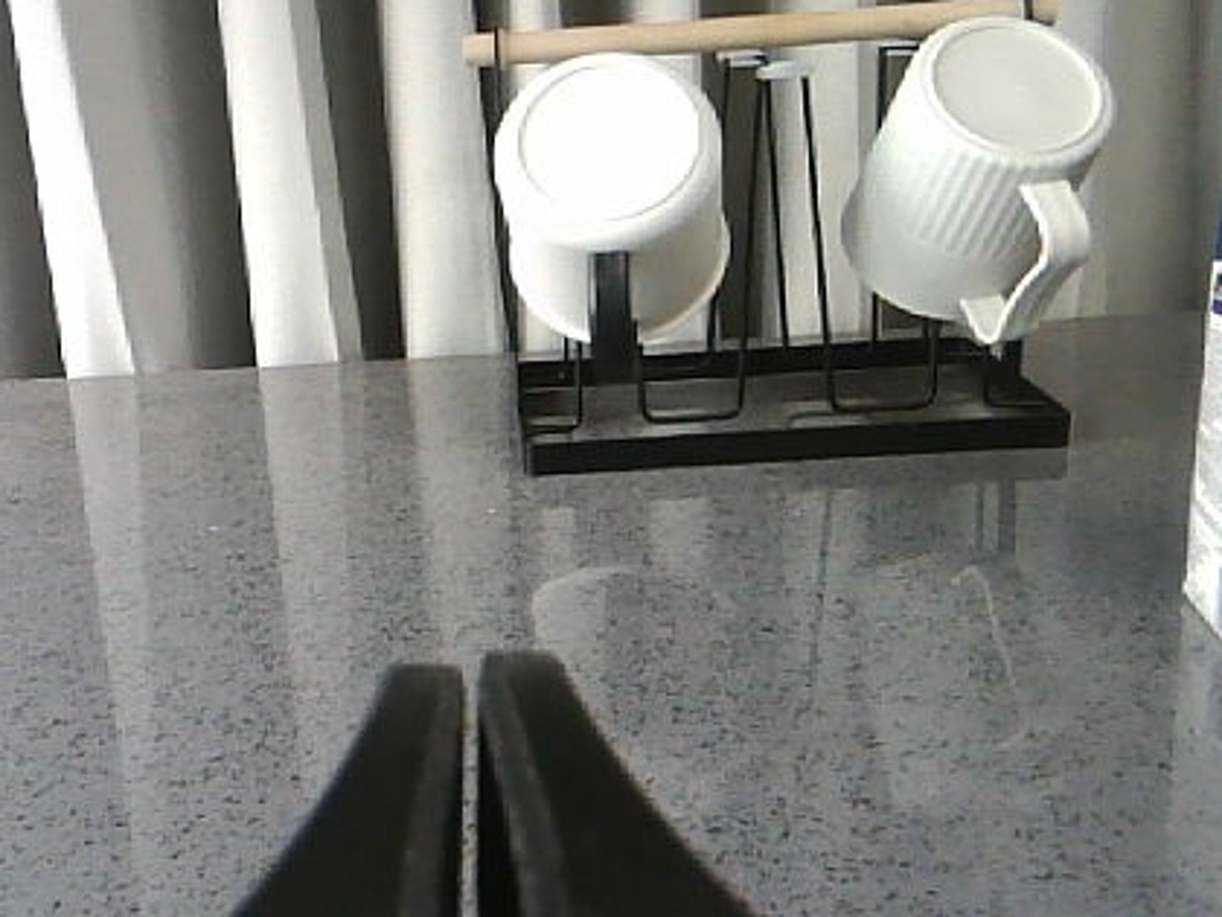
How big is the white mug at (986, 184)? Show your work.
Real size ≈ 12.0 cm
Edge pixels: (930, 316), (1052, 30)
Size in pixels = √((1052 − 930)² + (316 − 30)²) = 311 px
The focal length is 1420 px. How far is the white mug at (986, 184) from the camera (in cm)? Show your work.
Depth = focal length × real size ÷ size in pixels = 1420 × 12.0 ÷ 311 = 54.8 cm
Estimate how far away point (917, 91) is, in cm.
53.8
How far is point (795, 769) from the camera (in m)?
0.377
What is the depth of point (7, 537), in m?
0.572
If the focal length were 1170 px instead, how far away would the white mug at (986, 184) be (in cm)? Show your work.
Depth = focal length × real size ÷ size in pixels = 1170 × 12.0 ÷ 311 = 45.1 cm
